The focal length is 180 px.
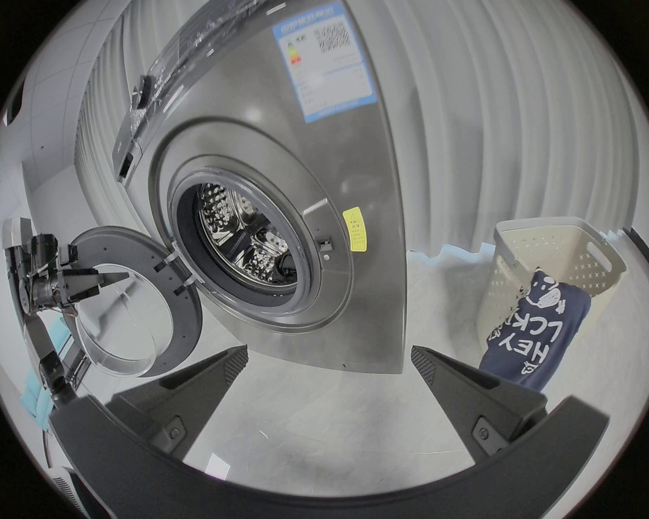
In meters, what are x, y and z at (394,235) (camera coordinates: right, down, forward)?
(0.078, -0.026, 0.187)

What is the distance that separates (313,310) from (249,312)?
0.198 meters

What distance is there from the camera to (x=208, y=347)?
730 millimetres

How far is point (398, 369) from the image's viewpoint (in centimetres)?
40.5

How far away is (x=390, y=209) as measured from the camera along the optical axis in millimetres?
171

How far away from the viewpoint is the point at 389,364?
1.297 feet

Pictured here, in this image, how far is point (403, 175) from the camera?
2.125ft

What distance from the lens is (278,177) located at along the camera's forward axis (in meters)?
0.189

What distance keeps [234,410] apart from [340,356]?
1.506 ft

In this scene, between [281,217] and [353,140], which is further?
[281,217]

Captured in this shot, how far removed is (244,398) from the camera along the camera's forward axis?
0.488m

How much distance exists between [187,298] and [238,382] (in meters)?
0.414

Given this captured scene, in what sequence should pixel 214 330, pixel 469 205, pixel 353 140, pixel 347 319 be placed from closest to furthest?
1. pixel 353 140
2. pixel 347 319
3. pixel 469 205
4. pixel 214 330

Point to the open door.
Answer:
[135, 297]

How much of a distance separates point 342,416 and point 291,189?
0.565 metres

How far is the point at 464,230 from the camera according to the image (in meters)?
0.677

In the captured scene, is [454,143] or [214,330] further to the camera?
[214,330]

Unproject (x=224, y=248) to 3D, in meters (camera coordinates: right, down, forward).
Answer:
(-0.321, -0.033, 0.516)
